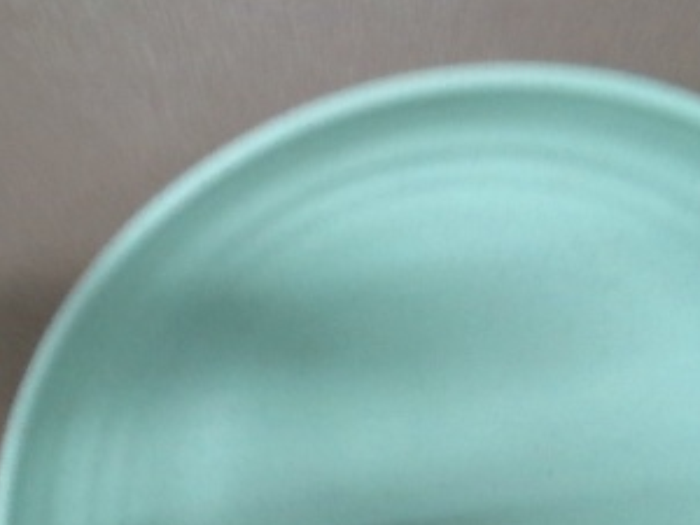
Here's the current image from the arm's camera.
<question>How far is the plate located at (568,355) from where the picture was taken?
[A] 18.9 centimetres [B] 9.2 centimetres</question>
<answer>A</answer>
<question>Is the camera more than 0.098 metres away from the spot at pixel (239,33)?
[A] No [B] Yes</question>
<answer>B</answer>
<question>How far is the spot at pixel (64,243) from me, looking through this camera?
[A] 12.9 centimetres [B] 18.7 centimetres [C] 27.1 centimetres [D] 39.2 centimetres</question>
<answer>B</answer>
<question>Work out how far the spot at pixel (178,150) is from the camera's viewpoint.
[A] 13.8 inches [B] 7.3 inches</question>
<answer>B</answer>
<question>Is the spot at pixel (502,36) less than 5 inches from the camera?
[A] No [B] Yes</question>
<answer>A</answer>
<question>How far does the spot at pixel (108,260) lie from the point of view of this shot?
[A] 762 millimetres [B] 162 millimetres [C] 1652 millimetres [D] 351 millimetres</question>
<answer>B</answer>
